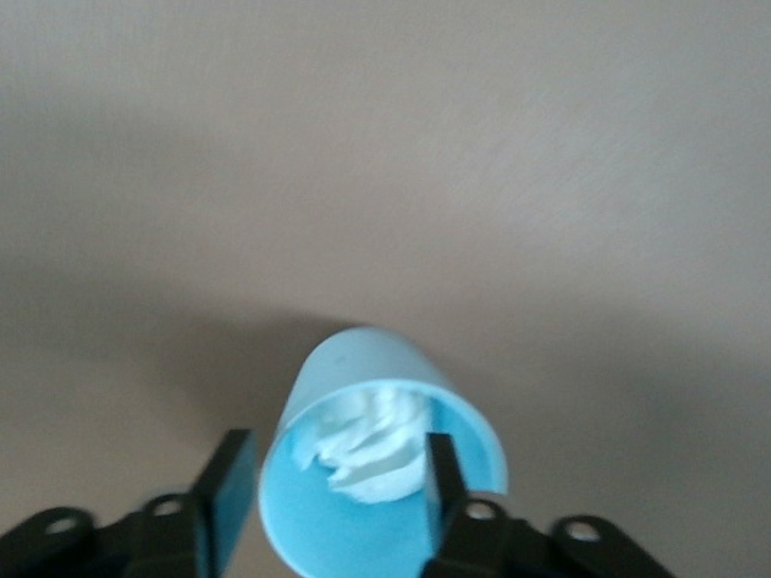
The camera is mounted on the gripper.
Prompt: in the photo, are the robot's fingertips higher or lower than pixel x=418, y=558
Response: higher

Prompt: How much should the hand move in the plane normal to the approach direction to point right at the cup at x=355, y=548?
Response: 0.4cm to the right; 2.8cm down

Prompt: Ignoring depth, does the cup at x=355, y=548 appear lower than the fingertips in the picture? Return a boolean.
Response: true

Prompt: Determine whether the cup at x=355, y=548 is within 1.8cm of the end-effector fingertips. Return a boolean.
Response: false

